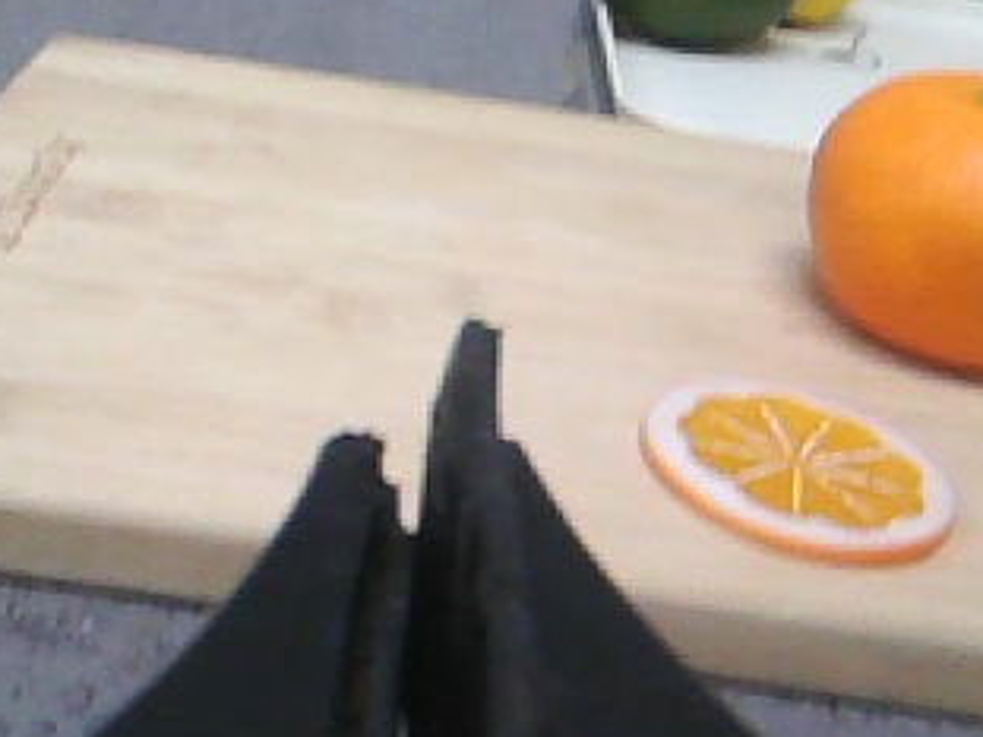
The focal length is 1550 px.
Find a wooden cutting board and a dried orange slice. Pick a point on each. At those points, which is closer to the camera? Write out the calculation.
Wooden cutting board: pixel (178, 267), depth ≈ 34.2 cm
Dried orange slice: pixel (804, 472), depth ≈ 28.9 cm
Comparison: 28.9 < 34.2
Closer to the camera: dried orange slice
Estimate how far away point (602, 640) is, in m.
0.085
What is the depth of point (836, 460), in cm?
29.6
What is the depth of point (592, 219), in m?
0.403
